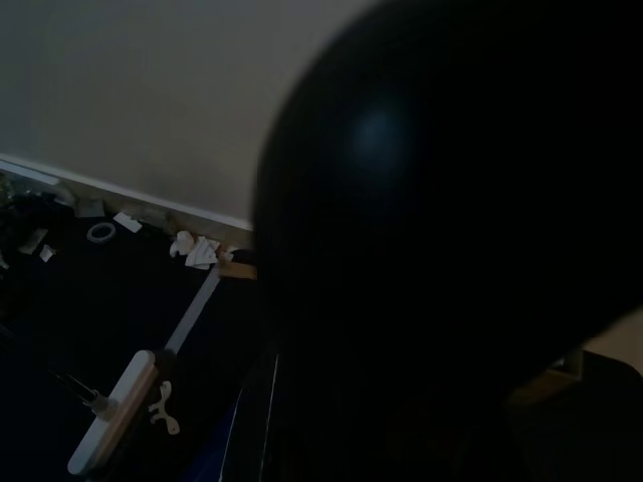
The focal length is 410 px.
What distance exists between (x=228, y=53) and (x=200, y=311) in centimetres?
50.4

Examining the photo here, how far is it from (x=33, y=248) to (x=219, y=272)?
1.422 feet

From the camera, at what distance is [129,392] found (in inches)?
24.35

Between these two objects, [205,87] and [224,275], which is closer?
[205,87]

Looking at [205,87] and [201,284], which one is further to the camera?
[201,284]

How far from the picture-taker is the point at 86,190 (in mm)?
929

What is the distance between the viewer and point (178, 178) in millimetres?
786

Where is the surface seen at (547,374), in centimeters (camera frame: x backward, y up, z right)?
(-57.9, -20.3, 33.4)

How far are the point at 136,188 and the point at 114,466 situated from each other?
52.5 cm

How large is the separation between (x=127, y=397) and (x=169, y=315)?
0.213 metres

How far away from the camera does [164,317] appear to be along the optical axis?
80.7 centimetres

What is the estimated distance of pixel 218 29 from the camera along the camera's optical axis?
1.612 feet

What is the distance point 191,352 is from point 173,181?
334 mm

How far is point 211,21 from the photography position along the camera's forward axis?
0.487m

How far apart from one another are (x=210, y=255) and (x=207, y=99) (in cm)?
37.7

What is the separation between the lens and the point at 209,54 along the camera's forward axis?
1.728 feet

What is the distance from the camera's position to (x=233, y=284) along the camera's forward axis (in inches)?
33.36

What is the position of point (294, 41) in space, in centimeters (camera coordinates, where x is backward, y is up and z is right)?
(-46.6, 22.2, -2.5)

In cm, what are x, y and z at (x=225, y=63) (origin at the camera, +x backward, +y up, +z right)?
(-52.7, 22.2, -11.9)

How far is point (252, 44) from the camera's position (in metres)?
0.492
